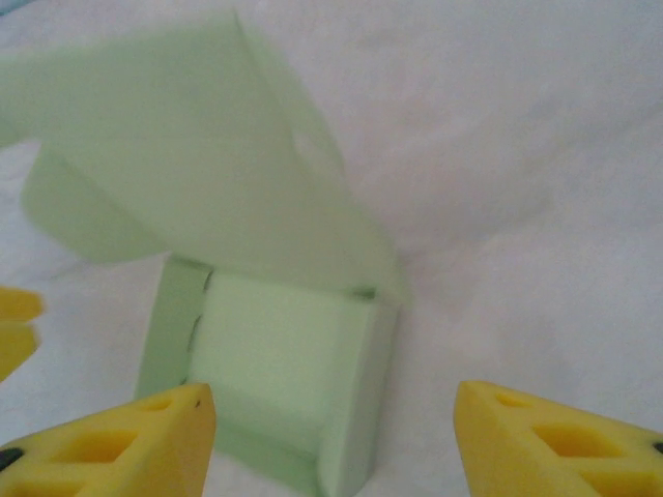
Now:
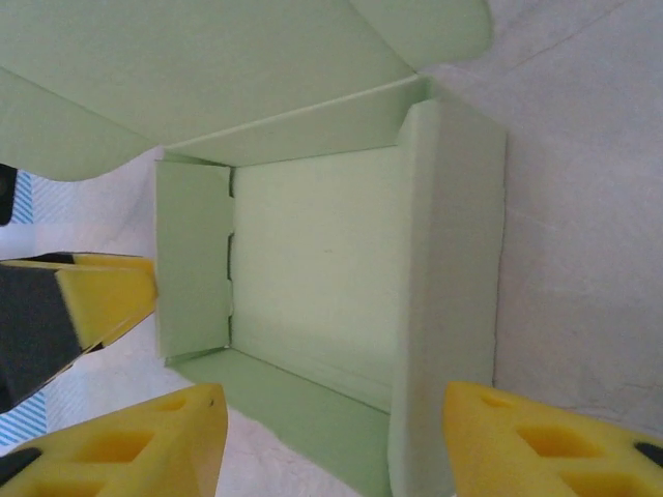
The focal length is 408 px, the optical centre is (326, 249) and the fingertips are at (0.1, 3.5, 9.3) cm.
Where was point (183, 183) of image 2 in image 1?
[179, 276]
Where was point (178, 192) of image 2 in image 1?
[175, 282]
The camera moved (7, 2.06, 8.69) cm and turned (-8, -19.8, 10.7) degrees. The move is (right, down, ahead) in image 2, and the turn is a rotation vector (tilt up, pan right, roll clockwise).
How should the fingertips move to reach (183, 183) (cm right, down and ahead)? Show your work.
Match in image 1: (179, 276)
Lens distortion: small
With the camera's turn undone = (179, 276) rotated by (8, 19.8, -10.7) degrees = (327, 231)
Disparity in x = 327 - 183 = 144 px
Pixels from centre = 327 - 326 = 1 px
Depth = (focal length * move right - pixels from centre * move ahead) / disparity = (408 * 7 - 1 * 8.69) / 144 = (2856 - 8.69) / 144 = 2847.31 / 144 = 19.8 cm
Right of the camera = (x - centre x) * depth / focal length = (183 - 326) * 19.8 / 408 = -6.9 cm
Down from the camera = (y - centre y) * depth / focal length = (183 - 249) * 19.8 / 408 = -3.2 cm
Offset = (right, down, depth) - fingertips = (-6.9, -3.2, 19.8) - (0.1, 3.5, 9.3) = (-7.0, -6.7, 10.5) cm
Would the fingertips close on that exact spot? no
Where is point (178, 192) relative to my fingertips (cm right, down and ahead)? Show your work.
Match in image 1: (175, 282)
Lens distortion: small
With the camera's turn undone = (175, 282) rotated by (8, 19.8, -10.7) degrees = (325, 237)
Disparity in x = 325 - 178 = 147 px
Pixels from centre = 325 - 326 = -1 px
Depth = (focal length * move right - pixels from centre * move ahead) / disparity = (408 * 7 - (-1) * 8.69) / 147 = (2856 - (-8.69)) / 147 = 2864.69 / 147 = 19.5 cm
Right of the camera = (x - centre x) * depth / focal length = (178 - 326) * 19.5 / 408 = -7.1 cm
Down from the camera = (y - centre y) * depth / focal length = (192 - 249) * 19.5 / 408 = -2.7 cm
Offset = (right, down, depth) - fingertips = (-7.1, -2.7, 19.5) - (0.1, 3.5, 9.3) = (-7.2, -6.2, 10.2) cm
Would the fingertips close on that exact spot? no
